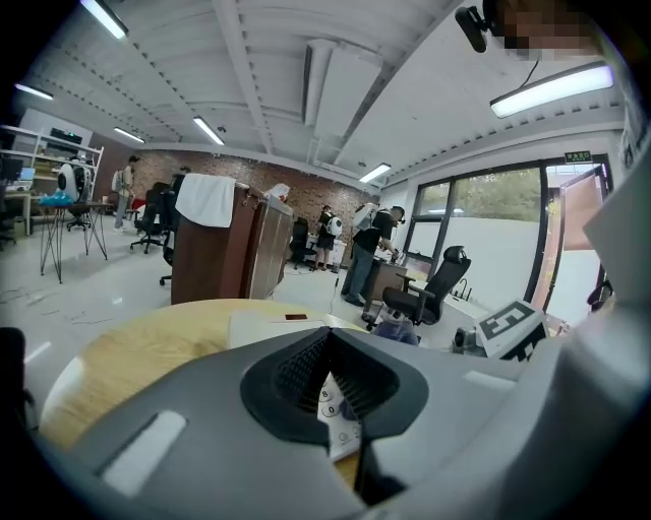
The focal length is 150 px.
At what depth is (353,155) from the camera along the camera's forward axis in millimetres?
3145

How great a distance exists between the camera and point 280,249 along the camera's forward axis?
149.1cm

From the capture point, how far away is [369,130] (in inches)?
84.79

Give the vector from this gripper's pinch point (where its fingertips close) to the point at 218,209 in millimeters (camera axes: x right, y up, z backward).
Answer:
(-486, 253, -469)

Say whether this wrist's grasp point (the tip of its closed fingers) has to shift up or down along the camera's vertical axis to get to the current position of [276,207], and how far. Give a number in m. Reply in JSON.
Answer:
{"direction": "up", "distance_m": 0.405}

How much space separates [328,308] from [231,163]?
14.355 ft

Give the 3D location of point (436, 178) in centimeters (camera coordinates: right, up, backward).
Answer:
(224.3, 156.4, -252.5)

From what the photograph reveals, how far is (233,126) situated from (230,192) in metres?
3.616

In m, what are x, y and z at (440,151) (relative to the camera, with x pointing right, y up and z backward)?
(2.010, 1.818, -2.009)

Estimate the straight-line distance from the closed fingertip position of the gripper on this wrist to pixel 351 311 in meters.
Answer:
1.933

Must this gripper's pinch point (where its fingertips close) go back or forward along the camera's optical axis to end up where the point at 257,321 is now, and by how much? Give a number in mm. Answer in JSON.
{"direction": "forward", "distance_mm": 85}

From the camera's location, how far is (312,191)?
154.70 inches

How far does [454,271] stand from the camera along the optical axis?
1147mm

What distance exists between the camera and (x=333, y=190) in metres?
4.034

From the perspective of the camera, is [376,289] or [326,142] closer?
[376,289]

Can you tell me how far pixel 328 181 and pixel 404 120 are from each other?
8.389 feet

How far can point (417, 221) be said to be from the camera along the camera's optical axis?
3047 millimetres

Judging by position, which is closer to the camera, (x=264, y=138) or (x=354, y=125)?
(x=354, y=125)

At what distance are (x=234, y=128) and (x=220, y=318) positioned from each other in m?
4.223

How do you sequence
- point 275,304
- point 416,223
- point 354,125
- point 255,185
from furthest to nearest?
1. point 255,185
2. point 416,223
3. point 354,125
4. point 275,304

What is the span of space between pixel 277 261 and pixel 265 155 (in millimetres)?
3599

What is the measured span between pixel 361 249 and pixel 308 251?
1.663 metres

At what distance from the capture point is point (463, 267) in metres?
1.054

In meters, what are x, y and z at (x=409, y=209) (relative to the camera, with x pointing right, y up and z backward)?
(1.885, 1.031, -3.166)

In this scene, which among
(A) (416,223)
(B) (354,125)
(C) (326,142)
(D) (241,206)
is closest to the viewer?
(D) (241,206)

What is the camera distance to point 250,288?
0.972 meters
